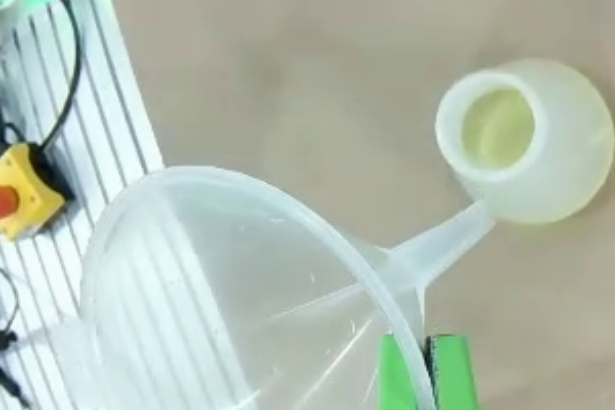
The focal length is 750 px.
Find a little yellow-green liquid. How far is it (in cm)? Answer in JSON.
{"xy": [499, 121], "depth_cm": 32.0}
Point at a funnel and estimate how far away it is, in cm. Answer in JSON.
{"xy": [238, 316], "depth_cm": 17.1}
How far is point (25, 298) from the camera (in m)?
0.78
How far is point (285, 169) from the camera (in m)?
0.53
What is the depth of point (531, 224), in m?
0.47
